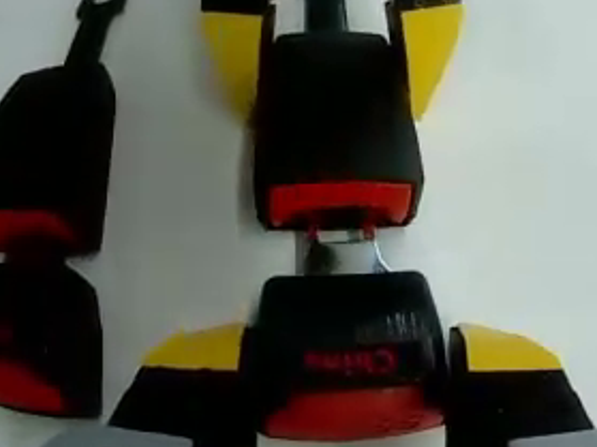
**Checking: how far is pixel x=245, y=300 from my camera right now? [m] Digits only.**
0.146

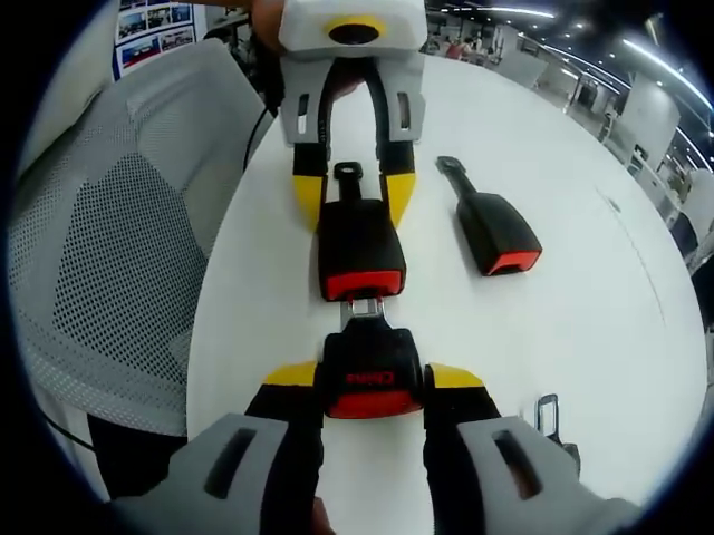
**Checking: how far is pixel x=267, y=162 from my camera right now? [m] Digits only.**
0.249

